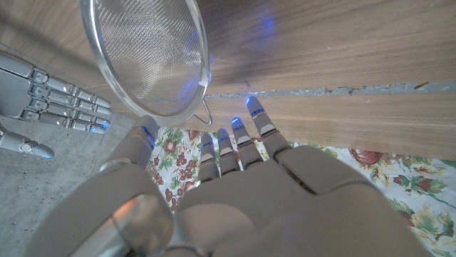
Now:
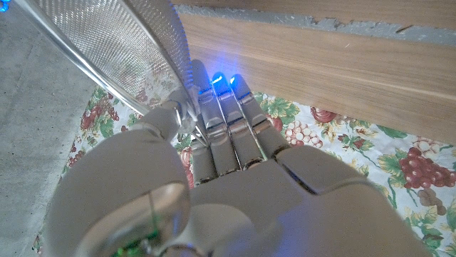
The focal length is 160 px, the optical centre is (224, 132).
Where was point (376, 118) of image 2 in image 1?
[434, 153]
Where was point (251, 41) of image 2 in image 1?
[274, 108]
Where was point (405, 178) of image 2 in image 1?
out of view
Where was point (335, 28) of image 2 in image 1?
[350, 92]
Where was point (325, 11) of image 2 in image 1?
[336, 84]
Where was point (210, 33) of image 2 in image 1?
[237, 107]
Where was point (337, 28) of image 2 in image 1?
[352, 92]
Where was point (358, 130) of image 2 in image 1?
[417, 169]
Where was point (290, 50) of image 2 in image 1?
[311, 110]
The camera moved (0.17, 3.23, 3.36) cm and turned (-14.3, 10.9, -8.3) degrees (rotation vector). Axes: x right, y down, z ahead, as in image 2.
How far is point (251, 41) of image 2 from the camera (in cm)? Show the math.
Match in image 1: (274, 108)
Lens distortion: small, but non-square pixels can throw off triangulation
Estimated depth ≈ 27.0 cm
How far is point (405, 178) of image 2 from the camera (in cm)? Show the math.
Match in image 1: out of view, so can't triangulate
Estimated depth ≈ 34.4 cm
